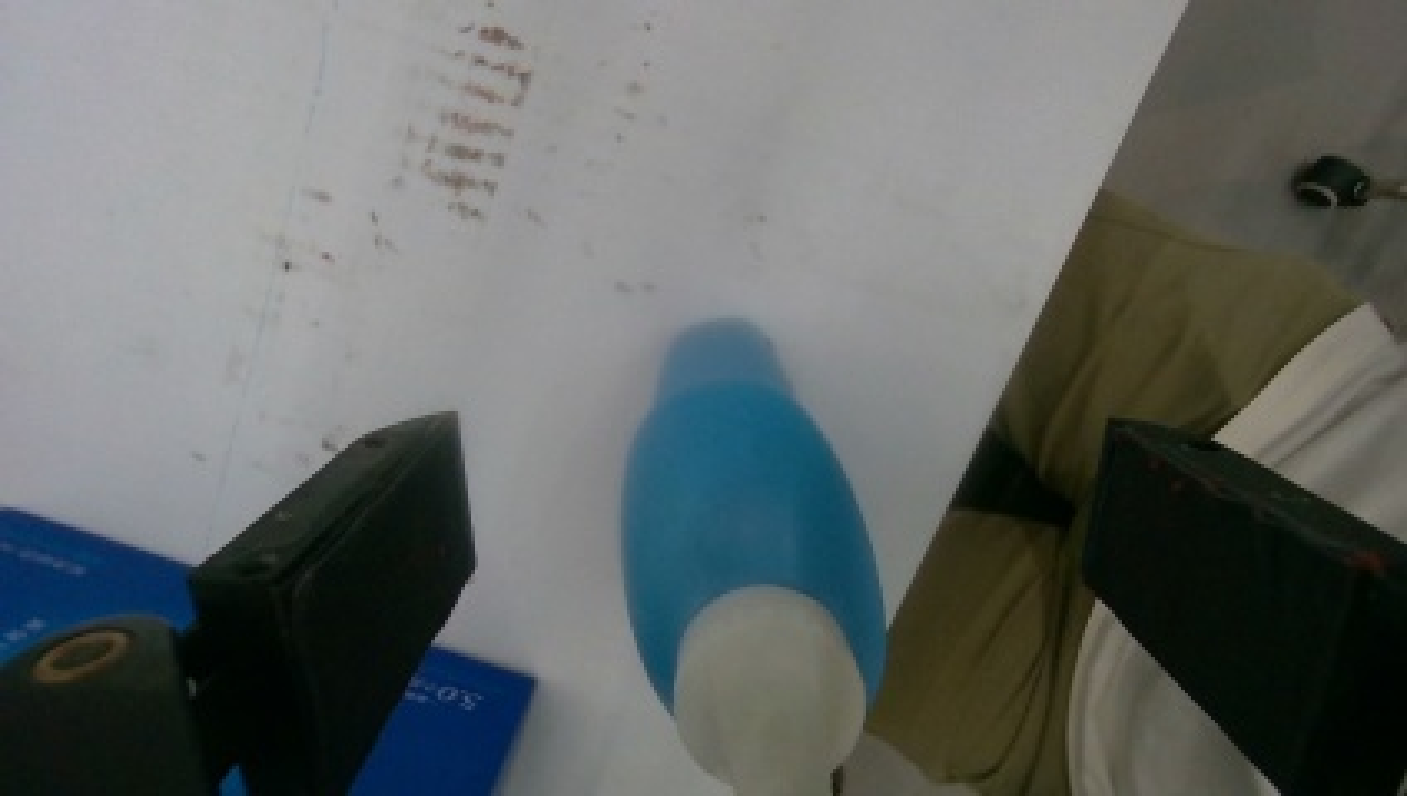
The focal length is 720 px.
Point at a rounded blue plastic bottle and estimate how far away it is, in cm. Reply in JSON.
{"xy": [754, 601], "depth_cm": 12.0}
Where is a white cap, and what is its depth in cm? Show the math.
Pixel: (768, 688)
Edges: (675, 691), (864, 691)
Size in the image = 864 - 675 = 189 px
Physical size ~ 3.1 cm
Distance = focal length * physical size / size in the image = 720 * 3.1 / 189 = 11.8 cm
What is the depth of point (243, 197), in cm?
29.0
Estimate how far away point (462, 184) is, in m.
0.288
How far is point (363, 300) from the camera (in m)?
0.297
